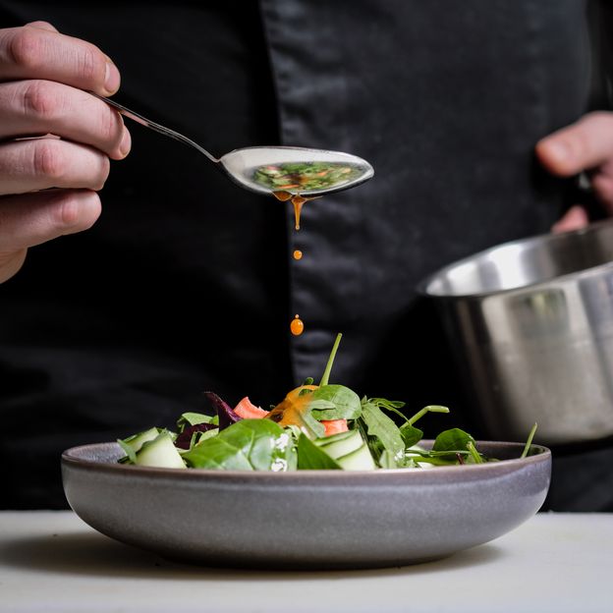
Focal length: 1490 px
Please identify which of the salad located at (304, 434) and the spoon handle located at (154, 126) is nearest the camera. Answer in a sentence.
=> Depth-wise, of the salad located at (304, 434) and the spoon handle located at (154, 126), the nearer is the salad.
I need to know which is nearer the camera, the bowl rim located at (305, 474) or the metal spoon located at (274, 161). Answer in a sentence.
=> Between the bowl rim located at (305, 474) and the metal spoon located at (274, 161), the lens is nearest to the bowl rim.
Along whichever side is longest, how long is the ceramic bowl located at (306, 509)? Round it. Answer in a sentence.
=> In the real world, the longest dimension of the ceramic bowl located at (306, 509) is about 18cm.
what length is the bowl rim located at (305, 474)
Round it. Answer in a sentence.
=> The overall length of the bowl rim located at (305, 474) works out to 18cm.
